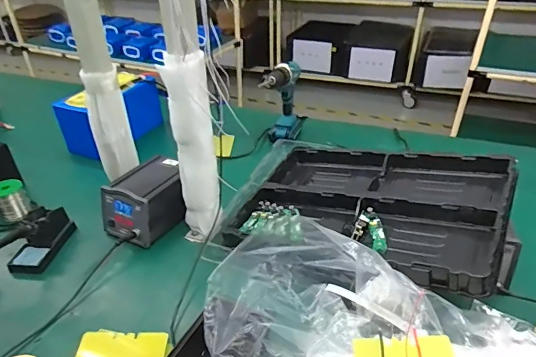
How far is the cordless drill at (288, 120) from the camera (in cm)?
115.2
